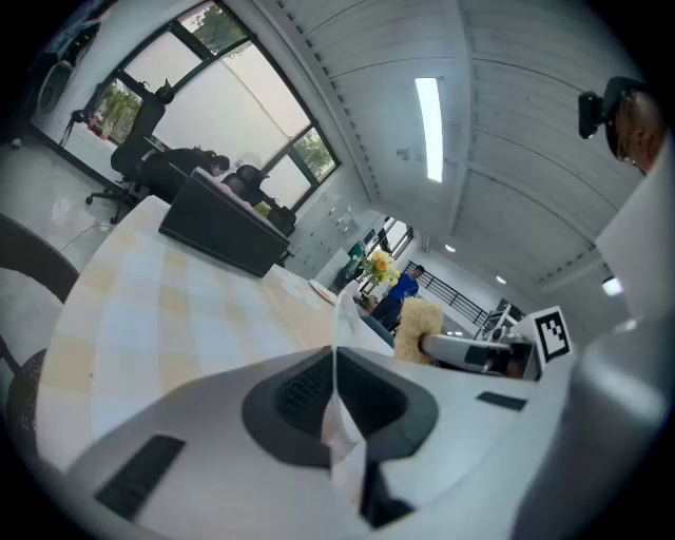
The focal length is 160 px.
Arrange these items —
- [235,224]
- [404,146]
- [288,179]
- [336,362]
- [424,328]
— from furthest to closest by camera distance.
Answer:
[288,179] → [404,146] → [235,224] → [424,328] → [336,362]

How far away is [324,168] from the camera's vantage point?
2.732 meters

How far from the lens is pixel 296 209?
2799 millimetres

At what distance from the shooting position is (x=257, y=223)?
0.817 ft

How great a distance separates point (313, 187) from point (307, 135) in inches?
36.31

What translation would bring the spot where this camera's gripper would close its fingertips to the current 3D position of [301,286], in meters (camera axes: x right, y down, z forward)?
(-0.118, 0.003, 0.388)

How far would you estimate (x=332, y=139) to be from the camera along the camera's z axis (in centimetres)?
234.4

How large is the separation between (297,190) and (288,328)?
2.937m

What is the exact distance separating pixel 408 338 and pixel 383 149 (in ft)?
9.579

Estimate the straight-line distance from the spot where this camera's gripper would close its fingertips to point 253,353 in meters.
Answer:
0.099

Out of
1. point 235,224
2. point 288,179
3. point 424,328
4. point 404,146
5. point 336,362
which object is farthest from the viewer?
point 288,179

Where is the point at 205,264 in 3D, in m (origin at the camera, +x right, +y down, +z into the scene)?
(-0.190, -0.006, 0.194)

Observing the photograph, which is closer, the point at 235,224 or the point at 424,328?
the point at 424,328

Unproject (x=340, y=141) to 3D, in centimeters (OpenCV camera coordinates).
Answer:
(7.7, -218.0, 231.4)

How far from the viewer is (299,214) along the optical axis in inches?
107.75

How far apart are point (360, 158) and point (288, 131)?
4.384ft

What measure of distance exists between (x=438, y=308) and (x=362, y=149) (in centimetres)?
319.5

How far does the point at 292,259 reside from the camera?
250.6 cm

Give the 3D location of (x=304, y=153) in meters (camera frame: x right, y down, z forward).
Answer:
(-0.532, -1.957, 2.335)

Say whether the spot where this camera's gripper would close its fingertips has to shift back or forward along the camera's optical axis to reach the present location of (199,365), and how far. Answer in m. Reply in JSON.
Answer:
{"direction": "back", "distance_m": 0.025}

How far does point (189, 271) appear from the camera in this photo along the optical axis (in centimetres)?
15.5

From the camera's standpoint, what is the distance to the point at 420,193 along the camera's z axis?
2.432 m

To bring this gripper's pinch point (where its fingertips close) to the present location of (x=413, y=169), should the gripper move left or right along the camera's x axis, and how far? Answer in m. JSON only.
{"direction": "right", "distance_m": 1.211}

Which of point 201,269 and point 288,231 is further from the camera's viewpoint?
point 288,231

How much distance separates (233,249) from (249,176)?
1.293 metres

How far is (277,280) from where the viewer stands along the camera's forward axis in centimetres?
38.3
